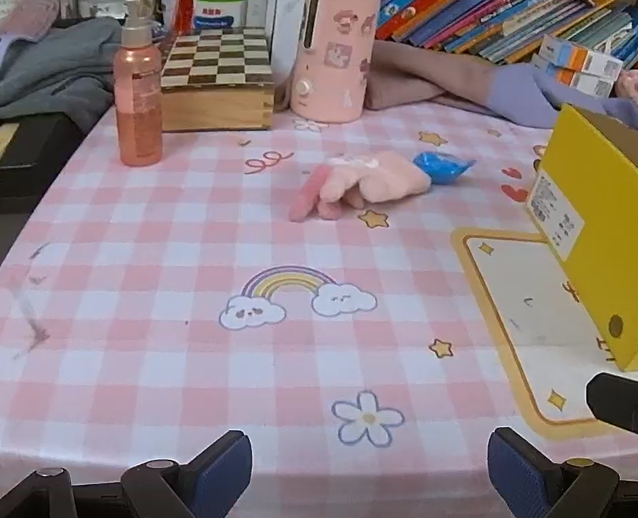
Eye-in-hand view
What's the camera's distance to the spot at pixel (34, 53)? (in cm) 52.4 cm
What's the straight distance from the small blue packet @ (440, 166) over to the point @ (364, 181)? (in cm) 10.0 cm
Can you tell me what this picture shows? A table with a pink checked cover holds a soft pink item with a blue piece at its end, a bottle, a checkerboard-topped box and a yellow box, with black gripper parts at the bottom edge and books behind.
Who's closer to the camera, the small blue packet @ (440, 166) or the point @ (364, 181)? the point @ (364, 181)
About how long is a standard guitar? A standard full-size guitar is about one metre long.
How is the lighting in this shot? Fairly bright and even, slightly soft detail
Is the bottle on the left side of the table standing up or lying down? The bottle is standing upright.
What's the distance from my viewpoint to the spot at pixel (34, 221)? (in cm) 37.4 cm
